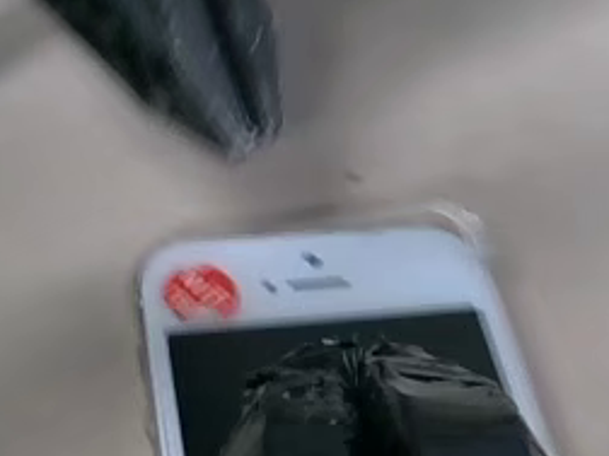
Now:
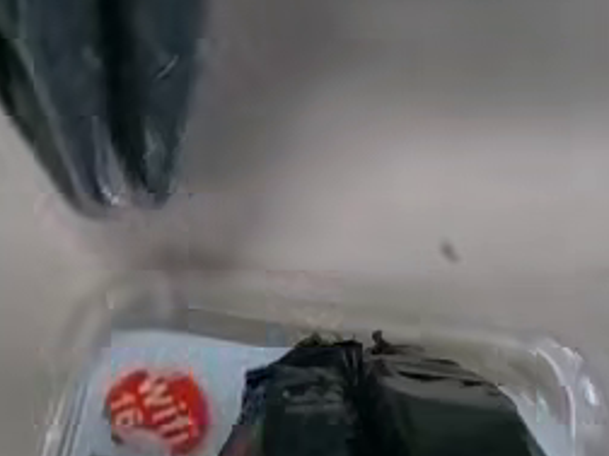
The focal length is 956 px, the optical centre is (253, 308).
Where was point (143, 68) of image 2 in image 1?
moved
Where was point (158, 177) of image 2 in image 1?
moved
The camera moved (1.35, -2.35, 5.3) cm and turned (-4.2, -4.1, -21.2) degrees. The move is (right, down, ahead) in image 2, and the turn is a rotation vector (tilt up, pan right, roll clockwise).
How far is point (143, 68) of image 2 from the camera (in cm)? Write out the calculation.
Same point in image 1: it moved, so can't triangulate
Depth ≈ 9.5 cm
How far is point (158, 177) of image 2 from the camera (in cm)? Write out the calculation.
Same point in image 1: it moved, so can't triangulate
Depth ≈ 9.8 cm
